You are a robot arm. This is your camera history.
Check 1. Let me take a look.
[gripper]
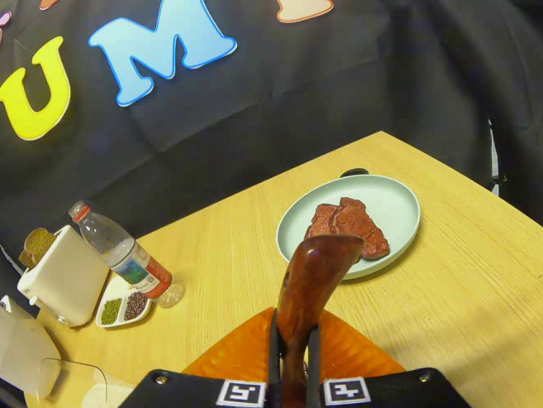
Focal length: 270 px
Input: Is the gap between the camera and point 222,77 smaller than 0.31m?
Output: No.
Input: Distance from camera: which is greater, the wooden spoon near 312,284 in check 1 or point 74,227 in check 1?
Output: Point 74,227 in check 1.
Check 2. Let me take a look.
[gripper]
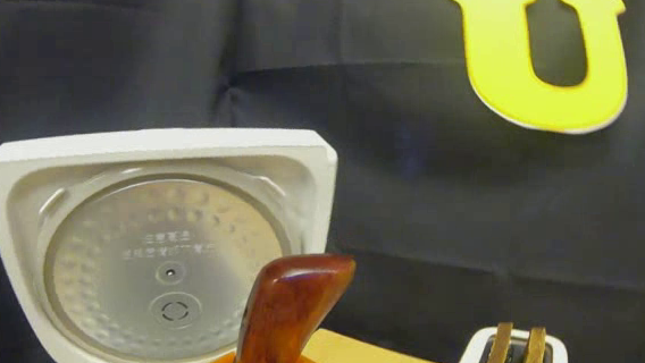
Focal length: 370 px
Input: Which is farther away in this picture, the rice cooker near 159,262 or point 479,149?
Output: Point 479,149.
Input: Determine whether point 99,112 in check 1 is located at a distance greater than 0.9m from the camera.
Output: No.
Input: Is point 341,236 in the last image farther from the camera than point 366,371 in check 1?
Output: Yes.
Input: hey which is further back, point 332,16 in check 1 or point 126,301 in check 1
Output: Point 332,16 in check 1.
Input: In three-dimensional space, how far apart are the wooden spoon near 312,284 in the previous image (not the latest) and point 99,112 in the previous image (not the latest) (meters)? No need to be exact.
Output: 0.75m.
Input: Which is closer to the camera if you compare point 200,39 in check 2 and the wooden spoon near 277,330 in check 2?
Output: The wooden spoon near 277,330 in check 2.
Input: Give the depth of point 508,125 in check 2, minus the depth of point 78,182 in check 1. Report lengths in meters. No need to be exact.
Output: -0.10m.
